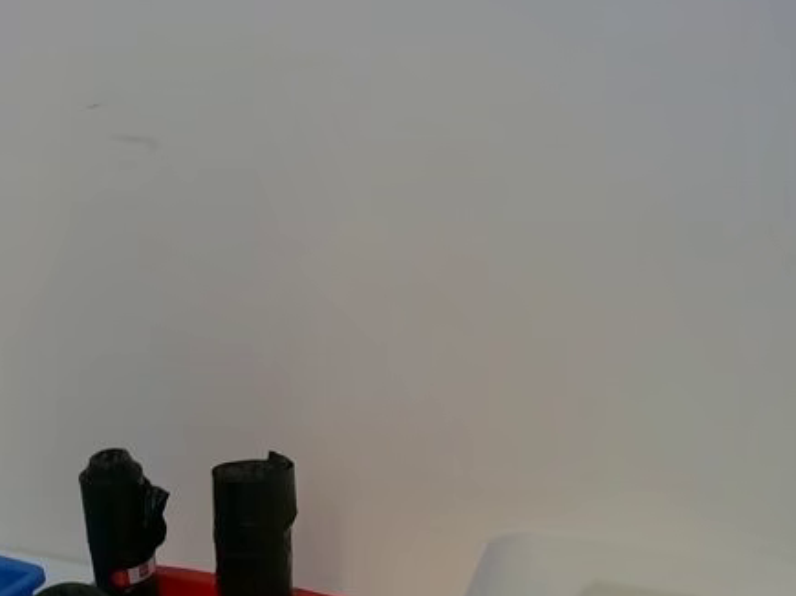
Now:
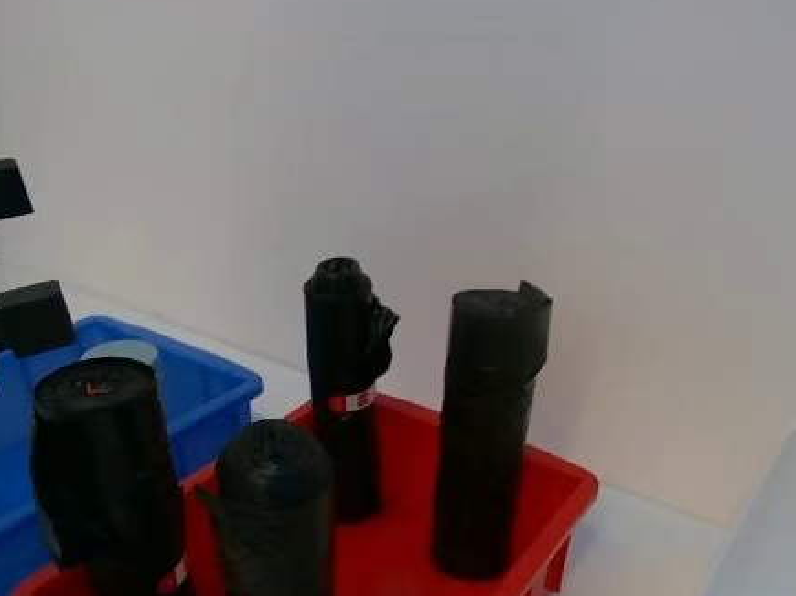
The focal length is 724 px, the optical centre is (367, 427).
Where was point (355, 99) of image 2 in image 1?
[111, 316]
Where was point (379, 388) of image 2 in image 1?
[158, 559]
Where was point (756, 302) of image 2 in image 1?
[451, 446]
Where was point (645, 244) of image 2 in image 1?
[363, 411]
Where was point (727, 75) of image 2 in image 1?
[395, 288]
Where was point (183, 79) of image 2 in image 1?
out of view
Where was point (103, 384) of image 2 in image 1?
out of view
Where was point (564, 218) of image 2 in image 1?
[299, 398]
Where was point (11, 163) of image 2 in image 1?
out of view
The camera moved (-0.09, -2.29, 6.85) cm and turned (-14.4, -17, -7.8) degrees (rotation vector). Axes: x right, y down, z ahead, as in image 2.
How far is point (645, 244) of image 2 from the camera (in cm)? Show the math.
In image 1: (363, 411)
Lens distortion: small
Corrected for the turn = (363, 411) rotated by (14.4, 17, 7.8) degrees = (604, 233)
Disparity in x = 604 - 645 = -41 px
Pixels from centre = 604 - 367 = 237 px
Depth = (focal length × move right - pixels from centre × move ahead) / disparity = (724 × (-0.09) - 237 × 6.85) / (-41) = (-65.16 - 1623.45) / (-41) = -1688.61 / (-41) = 41.2 cm
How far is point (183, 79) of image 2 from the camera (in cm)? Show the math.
In image 1: out of view, so can't triangulate
Estimated depth ≈ 56.1 cm
